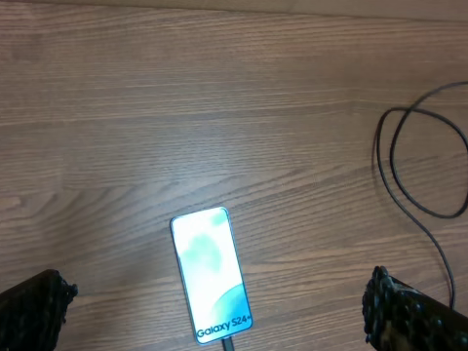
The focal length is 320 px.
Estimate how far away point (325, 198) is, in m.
0.47
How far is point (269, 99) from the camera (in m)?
0.47
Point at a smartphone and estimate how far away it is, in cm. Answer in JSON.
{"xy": [217, 302], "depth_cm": 39.6}
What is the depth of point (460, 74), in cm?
58.5
